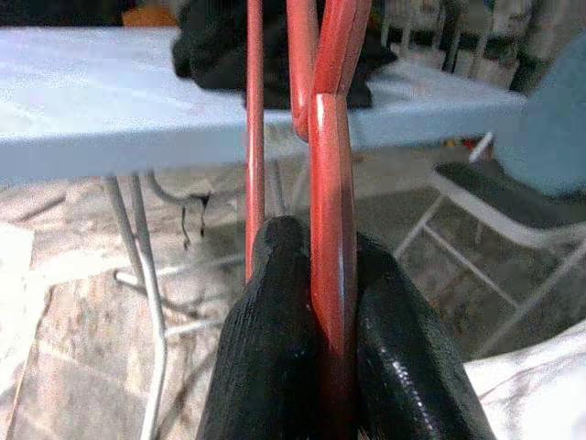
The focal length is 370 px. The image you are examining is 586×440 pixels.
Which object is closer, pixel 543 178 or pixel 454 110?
pixel 454 110

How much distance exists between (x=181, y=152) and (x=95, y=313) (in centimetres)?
90.6

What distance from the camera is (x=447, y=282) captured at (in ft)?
3.929

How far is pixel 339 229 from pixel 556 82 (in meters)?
1.156

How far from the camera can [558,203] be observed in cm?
91.0

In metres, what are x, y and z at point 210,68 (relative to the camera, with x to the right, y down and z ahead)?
(-0.094, -0.168, 0.406)

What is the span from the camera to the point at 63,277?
3.771 feet

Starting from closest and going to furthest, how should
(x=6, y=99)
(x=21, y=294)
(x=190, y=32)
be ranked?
(x=6, y=99), (x=190, y=32), (x=21, y=294)

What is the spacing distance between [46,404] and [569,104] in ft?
4.684

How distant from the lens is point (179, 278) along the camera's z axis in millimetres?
1169

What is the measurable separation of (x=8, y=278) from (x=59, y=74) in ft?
3.222

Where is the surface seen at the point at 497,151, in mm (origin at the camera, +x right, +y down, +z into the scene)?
(566, -195, 1033)

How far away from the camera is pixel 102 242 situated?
1.289 metres

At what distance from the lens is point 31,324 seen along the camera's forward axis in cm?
100.3

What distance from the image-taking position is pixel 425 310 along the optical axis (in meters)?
0.061

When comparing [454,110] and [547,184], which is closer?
[454,110]

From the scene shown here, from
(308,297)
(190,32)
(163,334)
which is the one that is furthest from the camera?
(163,334)

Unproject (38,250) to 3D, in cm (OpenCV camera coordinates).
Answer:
(-86.6, 9.9, 124.5)

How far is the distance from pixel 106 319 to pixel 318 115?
1.131 meters

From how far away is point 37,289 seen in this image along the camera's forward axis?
1.106 m

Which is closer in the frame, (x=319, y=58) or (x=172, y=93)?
(x=319, y=58)

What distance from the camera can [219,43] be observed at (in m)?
0.391

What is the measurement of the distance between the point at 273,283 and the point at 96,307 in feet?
3.843
